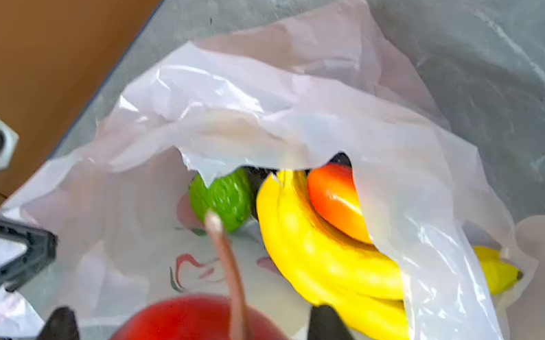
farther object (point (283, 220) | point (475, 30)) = Point (475, 30).
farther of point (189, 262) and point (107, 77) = Point (107, 77).
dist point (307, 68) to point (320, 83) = 37 millimetres.
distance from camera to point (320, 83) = 363 millimetres.
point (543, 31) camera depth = 485 millimetres.
